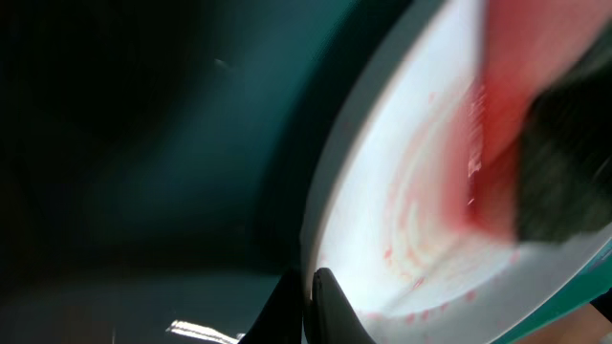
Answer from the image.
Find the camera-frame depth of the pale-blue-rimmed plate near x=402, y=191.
about 10.6 cm
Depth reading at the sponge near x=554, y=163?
about 13.4 cm
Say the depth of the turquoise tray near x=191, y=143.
about 7.1 cm
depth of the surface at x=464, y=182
about 12.0 cm
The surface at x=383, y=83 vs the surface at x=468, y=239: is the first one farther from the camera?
no
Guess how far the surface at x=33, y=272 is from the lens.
about 7.1 cm
